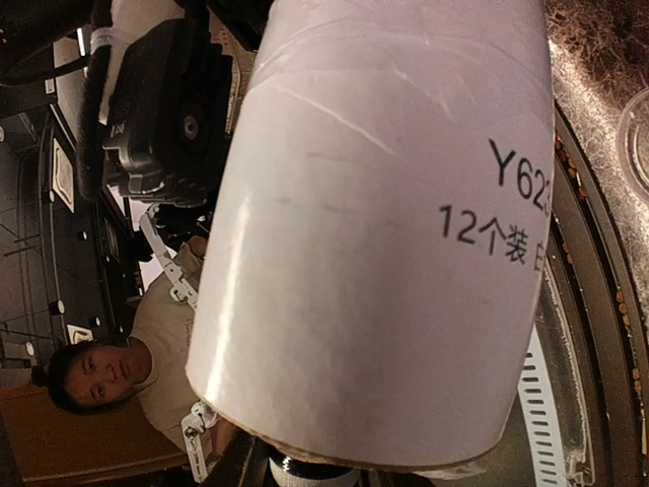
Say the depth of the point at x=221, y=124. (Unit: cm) 10cm
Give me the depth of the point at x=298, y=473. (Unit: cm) 7cm
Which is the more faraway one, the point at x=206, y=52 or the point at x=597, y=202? the point at x=597, y=202
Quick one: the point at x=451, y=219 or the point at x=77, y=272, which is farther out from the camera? the point at x=77, y=272
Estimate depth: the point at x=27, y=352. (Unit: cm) 281cm
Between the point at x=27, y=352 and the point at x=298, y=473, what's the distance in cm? 434cm
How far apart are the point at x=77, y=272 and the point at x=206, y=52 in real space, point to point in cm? 542cm
